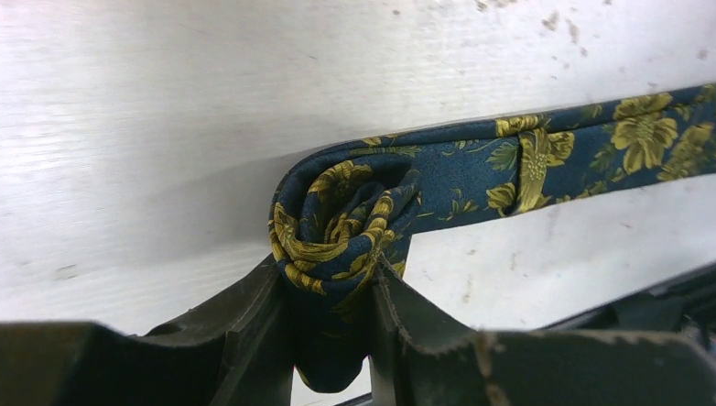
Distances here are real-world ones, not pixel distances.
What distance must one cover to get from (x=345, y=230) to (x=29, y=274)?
0.12 m

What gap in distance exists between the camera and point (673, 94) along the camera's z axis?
231mm

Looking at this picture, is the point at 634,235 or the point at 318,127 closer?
the point at 318,127

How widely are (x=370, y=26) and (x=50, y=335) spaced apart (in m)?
0.14

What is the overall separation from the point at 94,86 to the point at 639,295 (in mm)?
419

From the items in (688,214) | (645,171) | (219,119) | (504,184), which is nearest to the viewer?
(219,119)

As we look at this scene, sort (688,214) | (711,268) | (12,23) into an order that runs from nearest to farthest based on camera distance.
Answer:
(12,23)
(688,214)
(711,268)

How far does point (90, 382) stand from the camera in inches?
1.26

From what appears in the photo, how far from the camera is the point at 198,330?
0.232ft

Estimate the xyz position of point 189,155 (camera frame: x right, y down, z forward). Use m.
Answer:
(-0.061, -0.017, 0.141)

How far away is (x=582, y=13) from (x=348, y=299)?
0.17 metres

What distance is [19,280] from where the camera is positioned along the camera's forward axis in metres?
0.14

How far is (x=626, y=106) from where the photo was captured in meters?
0.22

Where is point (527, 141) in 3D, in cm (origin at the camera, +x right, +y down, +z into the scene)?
(8.1, -2.9, 19.2)

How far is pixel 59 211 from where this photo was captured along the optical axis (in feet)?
0.43

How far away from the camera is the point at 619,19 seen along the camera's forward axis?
196mm

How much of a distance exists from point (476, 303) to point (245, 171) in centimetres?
17.6

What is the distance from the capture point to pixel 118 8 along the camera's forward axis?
114 millimetres

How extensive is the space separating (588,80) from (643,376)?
0.698ft

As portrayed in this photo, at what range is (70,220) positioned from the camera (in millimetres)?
134

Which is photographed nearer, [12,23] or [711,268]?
[12,23]

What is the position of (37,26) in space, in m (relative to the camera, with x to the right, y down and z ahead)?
(-0.091, -0.050, 0.108)

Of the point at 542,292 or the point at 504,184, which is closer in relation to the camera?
the point at 504,184
